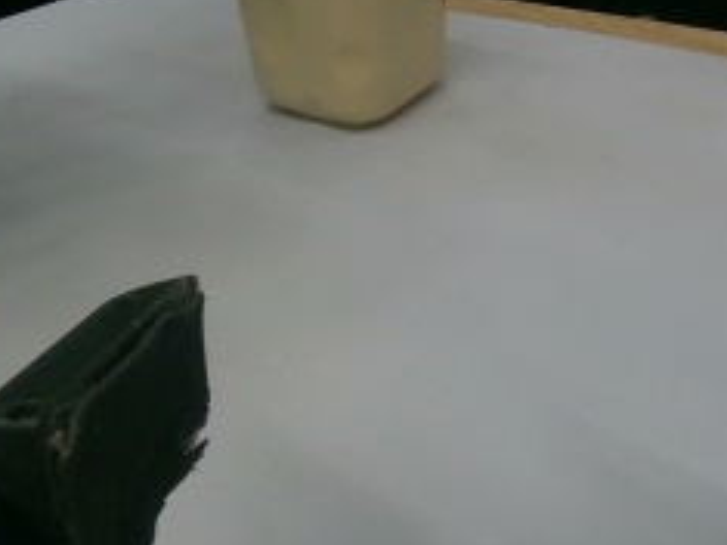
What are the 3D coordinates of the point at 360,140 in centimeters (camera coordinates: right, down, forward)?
(-0.1, -6.3, 32.6)

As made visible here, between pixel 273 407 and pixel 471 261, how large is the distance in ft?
0.29

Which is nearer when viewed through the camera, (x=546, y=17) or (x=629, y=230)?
(x=629, y=230)

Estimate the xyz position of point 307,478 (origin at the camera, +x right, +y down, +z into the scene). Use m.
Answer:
(-0.014, 0.054, 0.179)

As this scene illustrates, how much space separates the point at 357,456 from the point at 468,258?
9.3 centimetres

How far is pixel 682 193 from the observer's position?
0.859 ft

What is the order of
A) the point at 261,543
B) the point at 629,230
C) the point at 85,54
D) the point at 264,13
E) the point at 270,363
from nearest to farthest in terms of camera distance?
the point at 261,543
the point at 270,363
the point at 629,230
the point at 264,13
the point at 85,54

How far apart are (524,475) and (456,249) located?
0.330 ft

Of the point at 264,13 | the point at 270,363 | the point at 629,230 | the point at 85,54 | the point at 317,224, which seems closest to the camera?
the point at 270,363

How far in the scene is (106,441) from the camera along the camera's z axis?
2.75 inches

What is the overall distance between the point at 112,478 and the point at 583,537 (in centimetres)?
12.3

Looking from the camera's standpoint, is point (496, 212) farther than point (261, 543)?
Yes

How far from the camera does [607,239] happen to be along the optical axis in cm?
24.3

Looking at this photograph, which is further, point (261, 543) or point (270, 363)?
point (270, 363)

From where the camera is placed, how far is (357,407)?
19.7 centimetres

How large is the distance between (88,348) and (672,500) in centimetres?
14.4

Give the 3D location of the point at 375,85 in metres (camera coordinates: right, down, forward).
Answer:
(0.006, -0.088, 0.317)

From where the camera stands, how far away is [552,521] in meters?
0.16

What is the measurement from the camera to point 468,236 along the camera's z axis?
256 mm

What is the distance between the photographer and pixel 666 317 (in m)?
0.21

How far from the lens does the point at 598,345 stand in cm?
20.3

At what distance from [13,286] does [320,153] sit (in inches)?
5.51

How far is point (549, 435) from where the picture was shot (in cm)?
18.0
